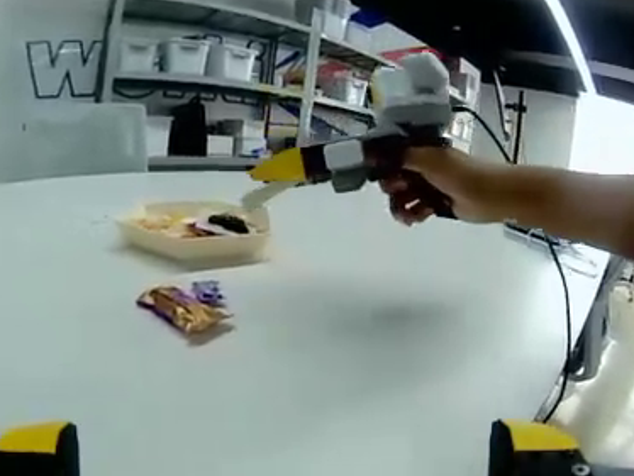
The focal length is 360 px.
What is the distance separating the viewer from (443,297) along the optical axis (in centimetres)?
39.5

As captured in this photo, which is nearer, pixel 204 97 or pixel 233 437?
pixel 233 437

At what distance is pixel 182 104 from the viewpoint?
8.284 feet

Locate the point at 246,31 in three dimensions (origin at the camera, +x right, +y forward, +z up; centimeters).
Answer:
(-52.4, 253.8, 170.6)

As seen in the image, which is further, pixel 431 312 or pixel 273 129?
pixel 273 129

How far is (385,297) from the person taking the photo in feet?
1.23

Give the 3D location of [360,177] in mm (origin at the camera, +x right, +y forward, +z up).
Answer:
(37, 304, 53)

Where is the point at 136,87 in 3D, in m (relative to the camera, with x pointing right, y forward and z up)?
(-1.271, 2.200, 1.134)

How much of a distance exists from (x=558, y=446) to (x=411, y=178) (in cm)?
27.7

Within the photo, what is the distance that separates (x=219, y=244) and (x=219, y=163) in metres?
2.11

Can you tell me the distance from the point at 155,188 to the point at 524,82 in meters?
5.64

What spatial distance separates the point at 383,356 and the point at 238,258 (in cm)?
22.6

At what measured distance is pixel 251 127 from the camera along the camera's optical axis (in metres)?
2.61

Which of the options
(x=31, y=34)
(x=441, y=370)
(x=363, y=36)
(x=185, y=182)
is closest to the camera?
(x=441, y=370)

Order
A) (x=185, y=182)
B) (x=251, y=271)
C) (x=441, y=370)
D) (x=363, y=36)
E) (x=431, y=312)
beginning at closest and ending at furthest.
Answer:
1. (x=441, y=370)
2. (x=431, y=312)
3. (x=251, y=271)
4. (x=185, y=182)
5. (x=363, y=36)

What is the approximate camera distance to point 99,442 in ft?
0.44

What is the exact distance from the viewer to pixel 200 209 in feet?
1.79

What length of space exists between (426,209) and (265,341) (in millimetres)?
195

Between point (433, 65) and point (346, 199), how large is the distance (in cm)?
70.6

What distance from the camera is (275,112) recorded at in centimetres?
295.6

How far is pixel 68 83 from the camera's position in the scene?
6.266 feet

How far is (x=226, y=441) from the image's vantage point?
0.521 feet

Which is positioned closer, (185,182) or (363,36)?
(185,182)
